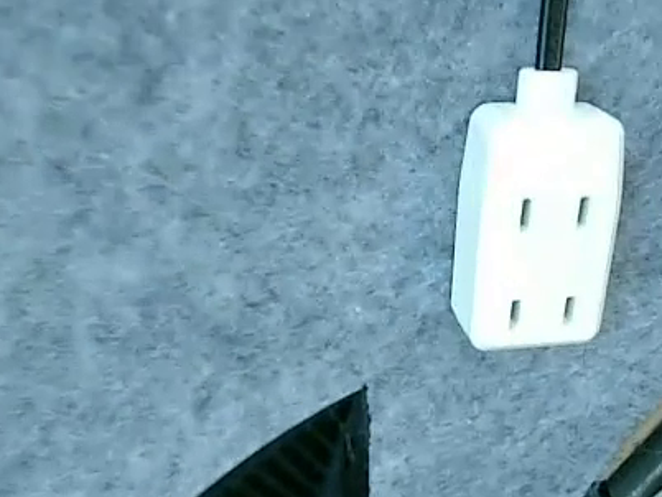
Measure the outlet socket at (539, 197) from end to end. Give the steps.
Physical size ≈ 5.6 cm
Opposite edges: (527, 346), (550, 71)
Size in the image = √((550 − 527)² + (346 − 71)²) = 276 px
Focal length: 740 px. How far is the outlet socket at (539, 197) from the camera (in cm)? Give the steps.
Distance = focal length × physical size / size in the image = 740 × 5.6 / 276 = 15.0 cm
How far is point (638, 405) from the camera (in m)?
0.205
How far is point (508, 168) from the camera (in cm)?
14.0
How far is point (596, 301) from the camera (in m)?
0.156
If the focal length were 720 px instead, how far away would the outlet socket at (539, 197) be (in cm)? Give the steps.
Distance = focal length × physical size / size in the image = 720 × 5.6 / 276 = 14.6 cm
